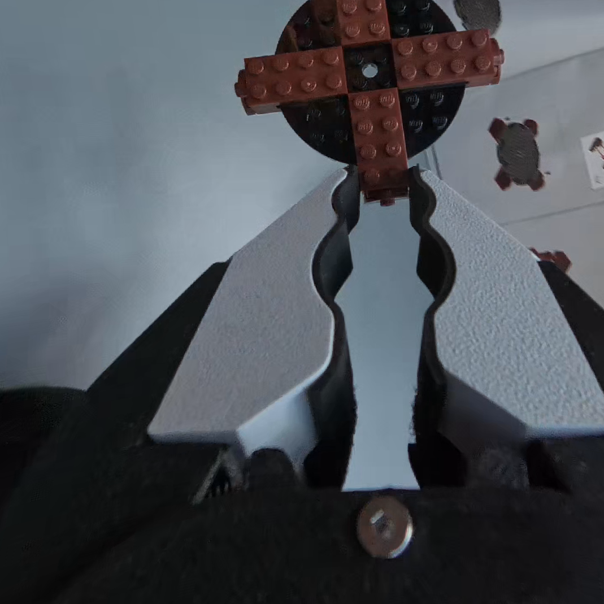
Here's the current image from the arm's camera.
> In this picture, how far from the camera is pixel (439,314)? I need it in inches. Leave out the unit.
3.2
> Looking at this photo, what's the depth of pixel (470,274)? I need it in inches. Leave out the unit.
3.4
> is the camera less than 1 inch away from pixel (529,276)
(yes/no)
no
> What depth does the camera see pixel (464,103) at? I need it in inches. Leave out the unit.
11.3
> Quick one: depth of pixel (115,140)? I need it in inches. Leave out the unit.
7.2
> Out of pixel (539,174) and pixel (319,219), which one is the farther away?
pixel (539,174)
